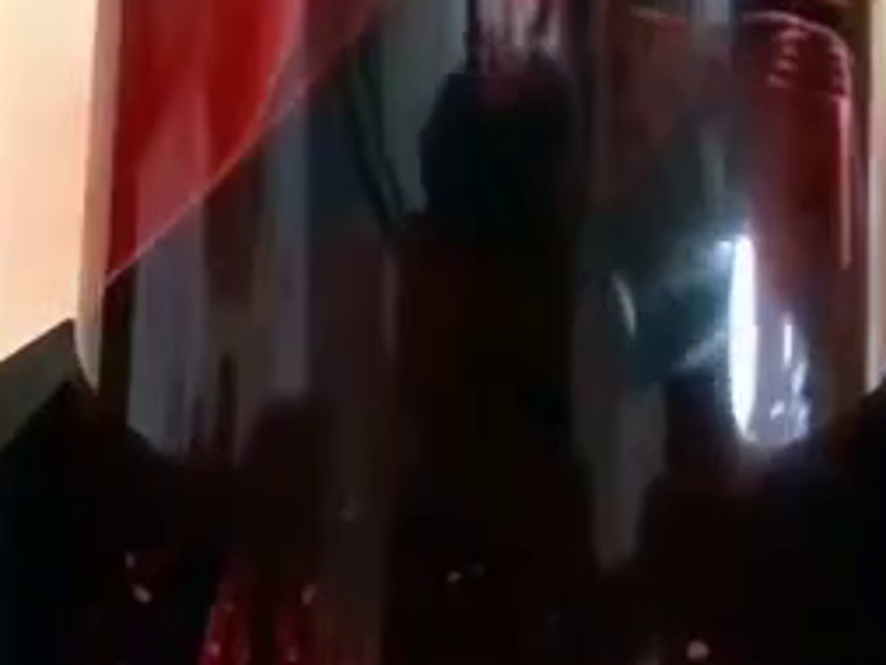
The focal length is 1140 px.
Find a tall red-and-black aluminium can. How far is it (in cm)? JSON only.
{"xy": [485, 309], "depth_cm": 7.2}
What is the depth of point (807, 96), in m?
0.078
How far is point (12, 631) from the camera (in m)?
0.078
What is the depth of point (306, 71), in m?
0.075
